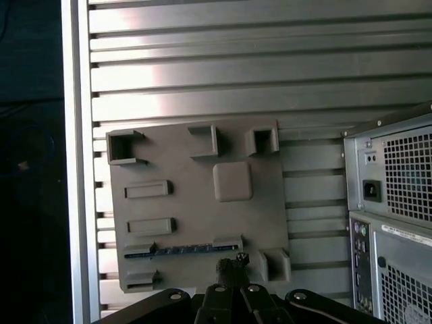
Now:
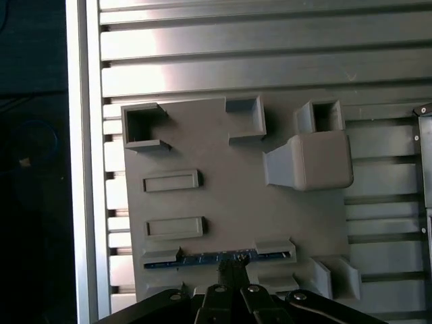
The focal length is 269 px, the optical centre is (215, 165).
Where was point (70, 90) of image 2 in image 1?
[66, 116]
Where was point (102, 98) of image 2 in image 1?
[93, 122]
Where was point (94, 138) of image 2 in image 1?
[86, 155]
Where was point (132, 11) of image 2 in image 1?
[116, 51]
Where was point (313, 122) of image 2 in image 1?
[254, 145]
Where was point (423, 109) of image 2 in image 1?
[345, 133]
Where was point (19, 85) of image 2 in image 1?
[18, 92]
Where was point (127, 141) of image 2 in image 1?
[111, 159]
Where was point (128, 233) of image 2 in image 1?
[113, 231]
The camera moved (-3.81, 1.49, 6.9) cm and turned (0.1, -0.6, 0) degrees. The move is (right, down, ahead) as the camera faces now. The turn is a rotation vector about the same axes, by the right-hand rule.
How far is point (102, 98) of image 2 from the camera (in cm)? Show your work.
Match in image 1: (93, 122)
Lens distortion: small
With the camera's turn undone = (93, 122) rotated by (-0.1, 0.6, 0) degrees = (96, 123)
Shift in y = 123 - 98 = 25 px
Pixels from centre = 123 - 165 = -42 px
Depth = (focal length × move down - pixels from centre × move ahead) / shift = (269 × 1.49 - (-42) × 6.9) / 25 = (400.81 - (-289.8)) / 25 = 690.61 / 25 = 27.6 cm
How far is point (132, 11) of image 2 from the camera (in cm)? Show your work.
Match in image 1: (116, 51)
Lens distortion: small
With the camera's turn undone = (116, 51) rotated by (-0.1, 0.6, 0) degrees = (119, 52)
Shift in y = 52 - 11 = 41 px
Pixels from centre = 52 - 165 = -113 px
Depth = (focal length × move down - pixels from centre × move ahead) / shift = (269 × 1.49 - (-113) × 6.9) / 41 = (400.81 - (-779.7)) / 41 = 1180.51 / 41 = 28.8 cm
